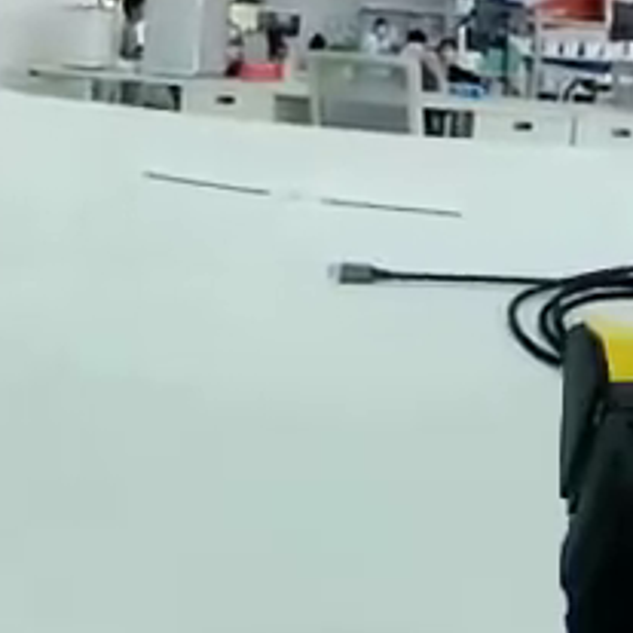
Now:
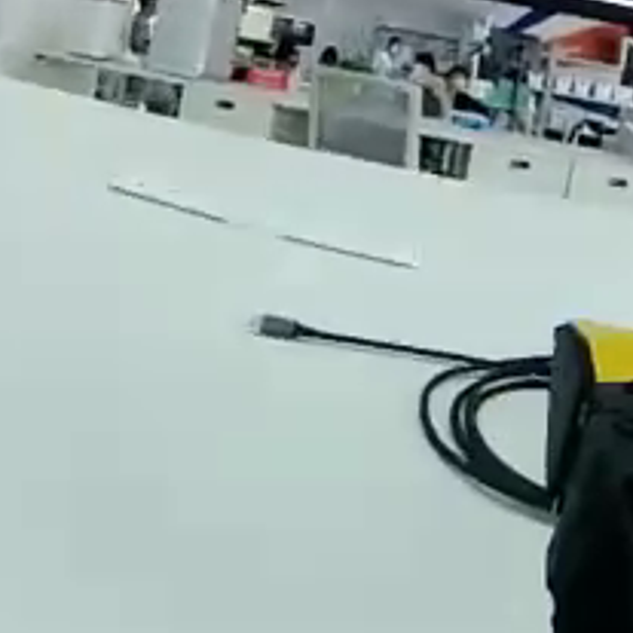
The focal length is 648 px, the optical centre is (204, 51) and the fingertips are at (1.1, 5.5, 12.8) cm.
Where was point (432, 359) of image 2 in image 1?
[508, 284]
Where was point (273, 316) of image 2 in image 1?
[349, 263]
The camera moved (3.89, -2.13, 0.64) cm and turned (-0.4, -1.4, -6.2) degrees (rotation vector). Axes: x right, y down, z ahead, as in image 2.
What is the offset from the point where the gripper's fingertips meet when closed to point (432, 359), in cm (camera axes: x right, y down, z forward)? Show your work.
In image 1: (508, 284)
Lens distortion: too large to triangulate
Depth ≈ 32.3 cm
Right of the camera ≈ 13.0 cm
Down from the camera ≈ 17.6 cm
From the fingertips = (right, down, depth) - fingertips = (13.0, 17.6, 32.3) - (1.1, 5.5, 12.8) = (11.9, 12.1, 19.5) cm
Between the fingers? no
